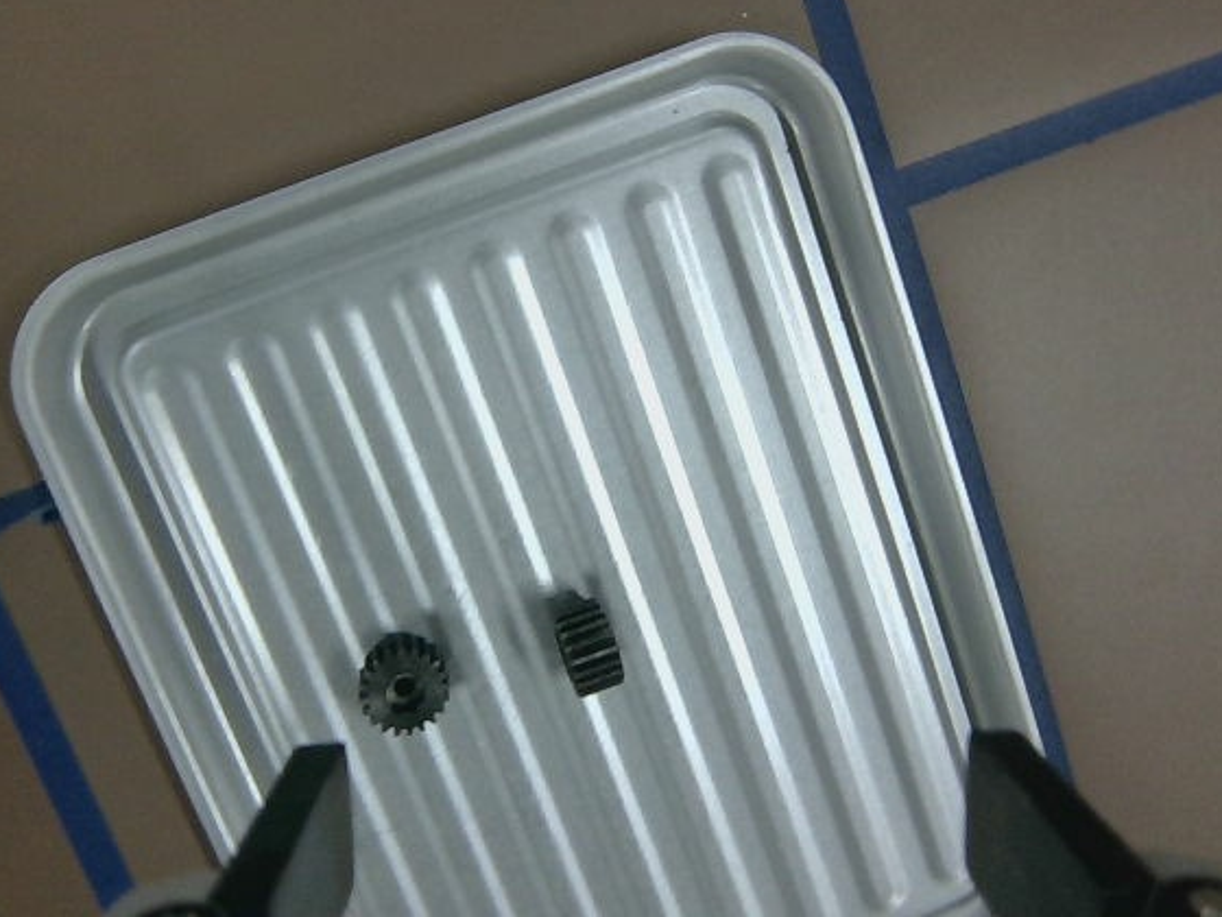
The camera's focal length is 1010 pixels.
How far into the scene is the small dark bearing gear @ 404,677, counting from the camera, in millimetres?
It's roughly 244 mm from the lens.

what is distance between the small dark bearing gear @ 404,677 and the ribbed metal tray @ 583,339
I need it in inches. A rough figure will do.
Roughly 4 in.

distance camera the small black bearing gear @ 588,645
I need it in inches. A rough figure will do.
Looks like 9 in.

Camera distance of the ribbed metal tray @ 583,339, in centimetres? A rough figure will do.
Maybe 25 cm.

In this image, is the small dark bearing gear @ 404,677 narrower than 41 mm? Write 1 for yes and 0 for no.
1

